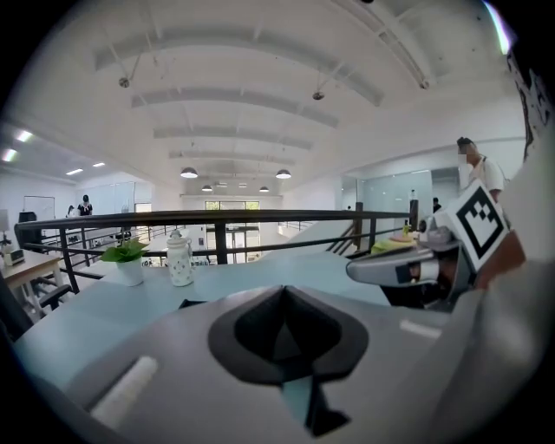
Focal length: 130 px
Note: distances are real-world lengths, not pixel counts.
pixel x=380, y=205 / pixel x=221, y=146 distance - 20.0 feet
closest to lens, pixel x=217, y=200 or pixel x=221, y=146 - pixel x=221, y=146
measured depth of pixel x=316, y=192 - 15.3 feet
